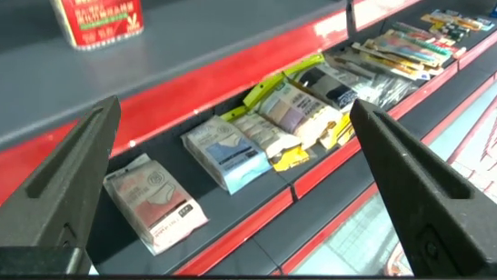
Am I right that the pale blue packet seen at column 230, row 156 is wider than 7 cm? Yes.
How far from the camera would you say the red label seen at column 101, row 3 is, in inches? 11.8 in.
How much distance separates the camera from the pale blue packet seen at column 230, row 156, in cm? 70.2 cm.
